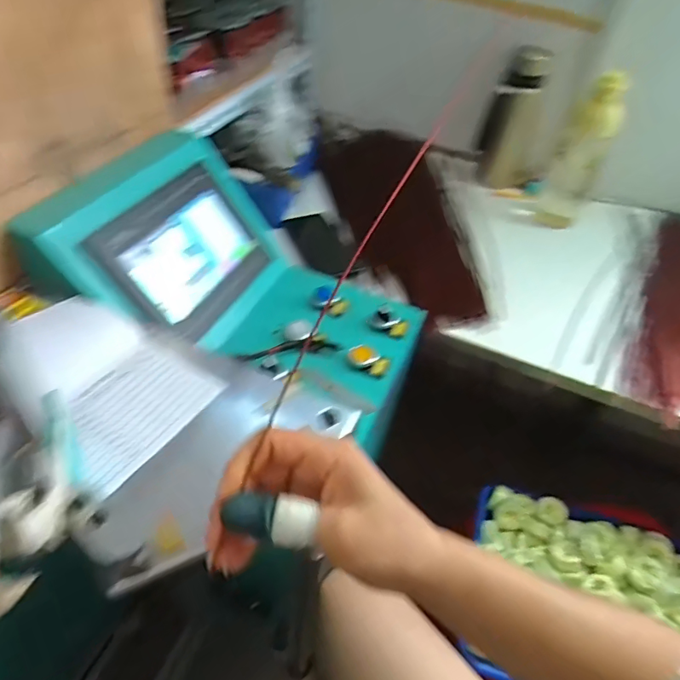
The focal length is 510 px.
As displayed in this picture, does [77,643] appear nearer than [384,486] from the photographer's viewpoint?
No

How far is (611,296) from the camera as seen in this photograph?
790 mm

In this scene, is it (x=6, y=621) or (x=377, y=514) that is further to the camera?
(x=6, y=621)

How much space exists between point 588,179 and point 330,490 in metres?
0.810

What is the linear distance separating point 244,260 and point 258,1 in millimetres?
559

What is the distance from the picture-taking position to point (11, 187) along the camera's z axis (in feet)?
1.584

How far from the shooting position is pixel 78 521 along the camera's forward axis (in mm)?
315

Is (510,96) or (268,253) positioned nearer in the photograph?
(268,253)

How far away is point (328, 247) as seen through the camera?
32.75 inches

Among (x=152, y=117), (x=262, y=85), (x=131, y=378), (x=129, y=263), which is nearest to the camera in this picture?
(x=131, y=378)

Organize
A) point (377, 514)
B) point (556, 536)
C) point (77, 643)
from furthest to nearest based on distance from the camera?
point (77, 643) → point (556, 536) → point (377, 514)

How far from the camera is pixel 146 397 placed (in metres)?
0.427

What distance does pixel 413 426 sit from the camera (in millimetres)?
1371

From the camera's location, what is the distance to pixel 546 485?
1.251 meters

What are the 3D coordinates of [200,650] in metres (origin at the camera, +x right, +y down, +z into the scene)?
(-0.277, 0.618, 1.022)

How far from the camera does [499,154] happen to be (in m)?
1.018

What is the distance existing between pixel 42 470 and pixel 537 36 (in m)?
1.013

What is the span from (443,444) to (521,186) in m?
0.669

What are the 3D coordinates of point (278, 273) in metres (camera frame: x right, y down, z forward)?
(-0.087, -0.094, 0.723)

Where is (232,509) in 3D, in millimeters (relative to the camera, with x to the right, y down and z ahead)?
(-56, 88, 268)

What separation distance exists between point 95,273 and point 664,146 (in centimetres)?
86.3

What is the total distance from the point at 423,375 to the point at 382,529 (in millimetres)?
1080

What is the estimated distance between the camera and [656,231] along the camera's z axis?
93.8 centimetres
